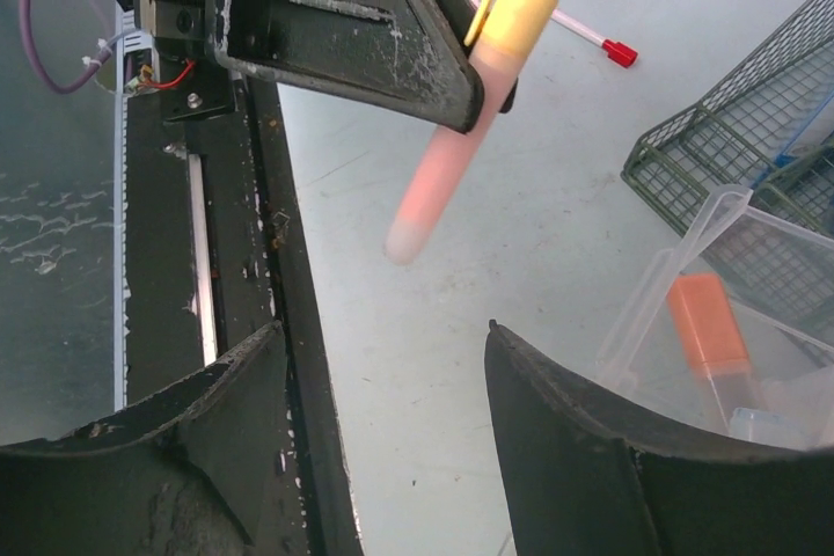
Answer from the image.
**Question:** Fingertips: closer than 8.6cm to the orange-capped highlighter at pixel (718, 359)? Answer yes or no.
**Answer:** no

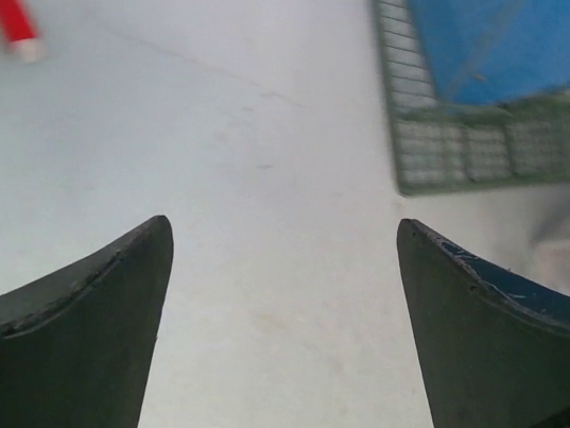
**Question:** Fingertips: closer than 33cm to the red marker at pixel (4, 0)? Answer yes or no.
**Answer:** yes

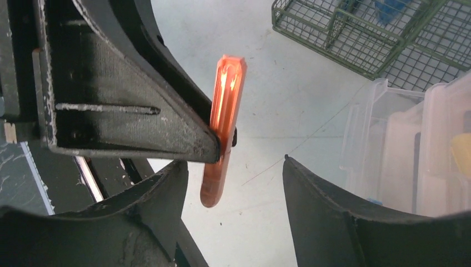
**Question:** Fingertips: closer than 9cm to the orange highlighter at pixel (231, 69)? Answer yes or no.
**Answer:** yes

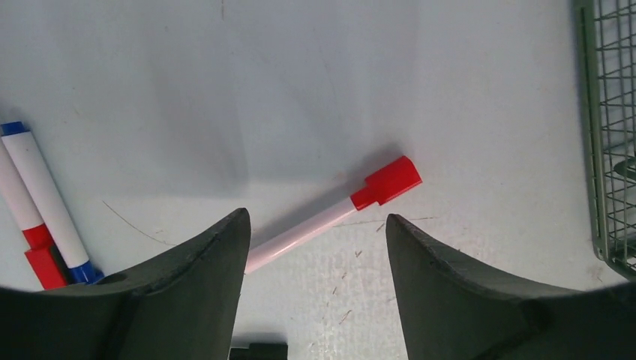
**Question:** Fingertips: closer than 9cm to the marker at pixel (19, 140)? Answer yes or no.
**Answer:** no

